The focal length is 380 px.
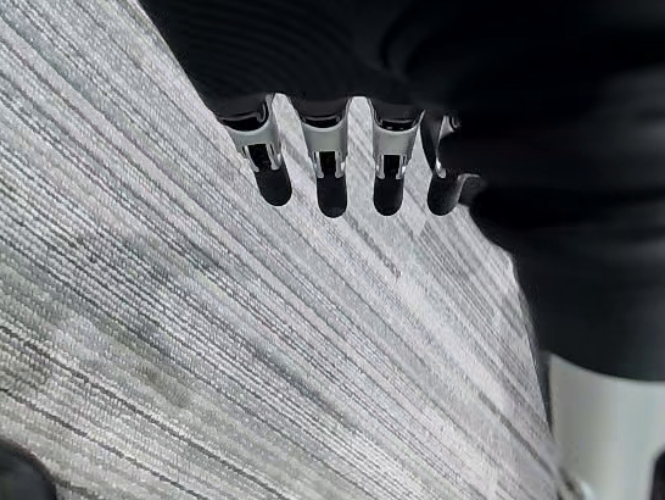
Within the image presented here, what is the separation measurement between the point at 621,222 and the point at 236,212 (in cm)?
32.9

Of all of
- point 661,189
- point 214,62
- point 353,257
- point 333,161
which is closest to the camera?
point 661,189

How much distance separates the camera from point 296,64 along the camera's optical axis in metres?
0.077

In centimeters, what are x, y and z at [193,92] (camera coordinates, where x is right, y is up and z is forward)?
(-12.0, 13.6, 35.5)

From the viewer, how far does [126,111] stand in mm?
316

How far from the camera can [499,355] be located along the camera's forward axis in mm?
574

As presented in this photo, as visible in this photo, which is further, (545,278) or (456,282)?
(456,282)

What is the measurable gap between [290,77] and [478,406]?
547 mm

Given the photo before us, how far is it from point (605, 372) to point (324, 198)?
0.145m

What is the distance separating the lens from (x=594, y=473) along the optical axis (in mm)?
63

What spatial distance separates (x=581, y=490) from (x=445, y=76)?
0.077 meters

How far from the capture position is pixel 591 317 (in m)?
0.055

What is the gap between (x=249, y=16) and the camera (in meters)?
0.070

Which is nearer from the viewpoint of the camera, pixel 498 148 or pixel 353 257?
pixel 498 148

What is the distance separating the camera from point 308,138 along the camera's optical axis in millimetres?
156

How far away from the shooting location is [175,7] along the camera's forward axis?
7.2 cm

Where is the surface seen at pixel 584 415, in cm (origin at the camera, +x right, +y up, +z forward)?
(4.3, -2.8, 6.1)

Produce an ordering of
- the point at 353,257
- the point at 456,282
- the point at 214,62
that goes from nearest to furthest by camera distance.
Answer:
the point at 214,62, the point at 353,257, the point at 456,282

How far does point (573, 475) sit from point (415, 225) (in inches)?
18.21

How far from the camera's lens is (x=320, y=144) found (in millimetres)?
156

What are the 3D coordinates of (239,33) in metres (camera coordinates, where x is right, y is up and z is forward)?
(-0.017, 0.039, 0.074)

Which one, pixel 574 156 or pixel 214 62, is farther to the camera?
pixel 214 62
